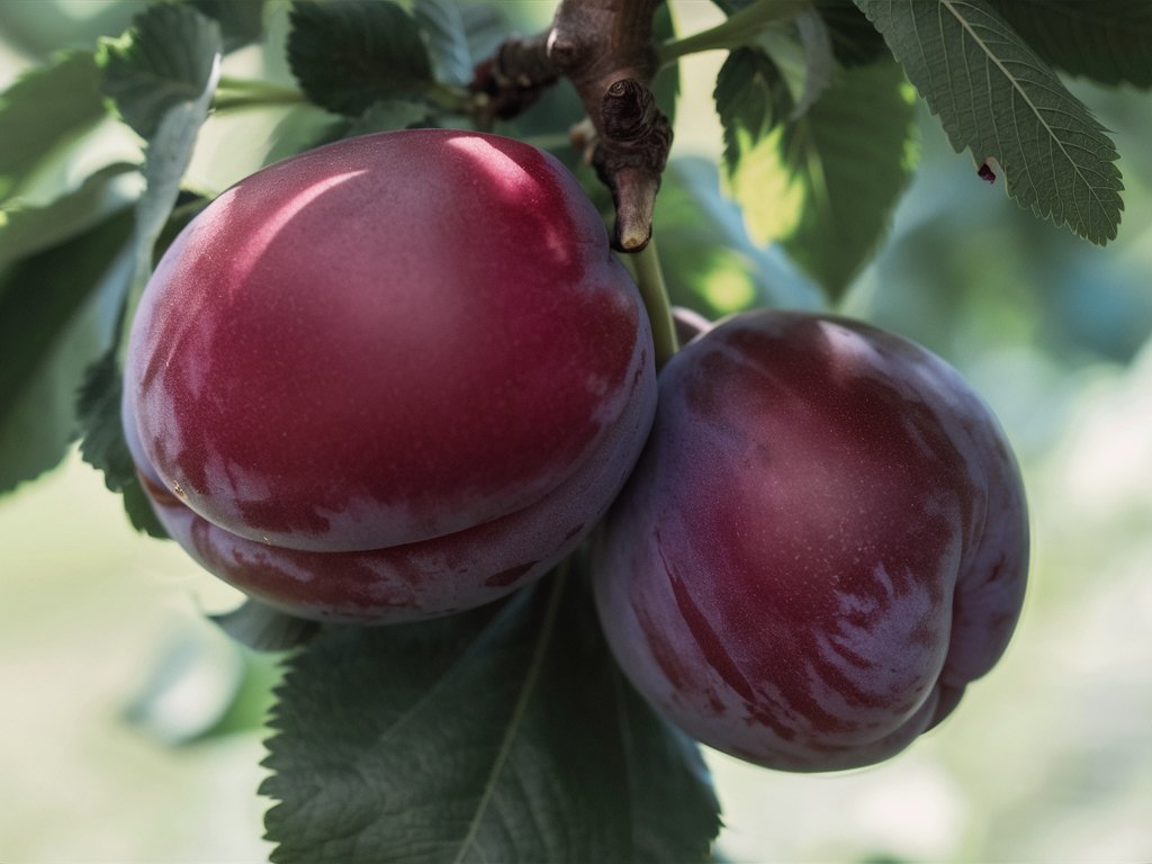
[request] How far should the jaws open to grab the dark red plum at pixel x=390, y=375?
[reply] Something like 5.1cm.
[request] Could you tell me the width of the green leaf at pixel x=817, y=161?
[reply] The green leaf at pixel x=817, y=161: about 3.4cm.
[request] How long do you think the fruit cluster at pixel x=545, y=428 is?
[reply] Around 9.7cm, longest side.
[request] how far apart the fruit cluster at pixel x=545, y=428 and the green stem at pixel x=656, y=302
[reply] Close to 4.4cm.
